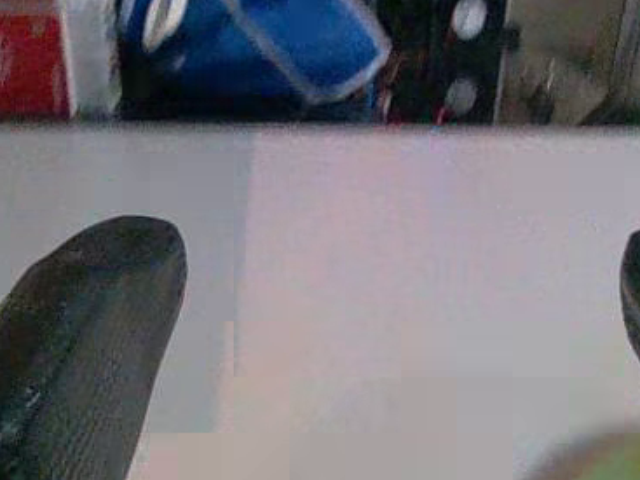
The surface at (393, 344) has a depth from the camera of 380 millimetres.
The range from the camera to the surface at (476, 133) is 719 millimetres.
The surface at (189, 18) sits 769 millimetres from the camera.
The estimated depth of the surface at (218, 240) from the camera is 483 millimetres.
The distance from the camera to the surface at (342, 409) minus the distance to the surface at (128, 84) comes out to -469 millimetres.
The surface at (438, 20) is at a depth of 1008 millimetres.
